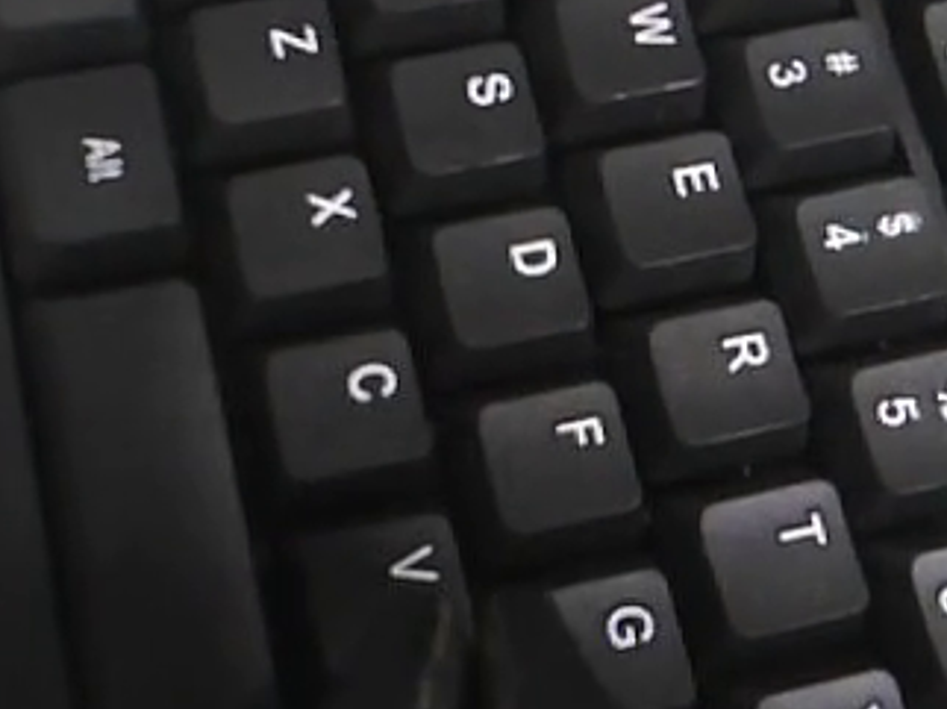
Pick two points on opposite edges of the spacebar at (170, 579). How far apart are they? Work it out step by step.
True span ≈ 1.7 cm
Edges: (66, 598), (251, 566)
Span in the image = √((251 - 66)² + (598 - 566)²) = 188 px
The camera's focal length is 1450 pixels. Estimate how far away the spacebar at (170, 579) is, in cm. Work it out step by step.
Distance from the camera = focal length · true span / span in the image = 1450 · 1.7 / 188 = 13.1 cm
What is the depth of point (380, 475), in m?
0.139
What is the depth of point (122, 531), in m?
0.136
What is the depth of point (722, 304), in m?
0.147
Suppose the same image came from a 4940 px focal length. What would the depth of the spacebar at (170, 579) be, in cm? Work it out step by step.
Distance from the camera = focal length · true span / span in the image = 4940 · 1.7 / 188 = 44.7 cm
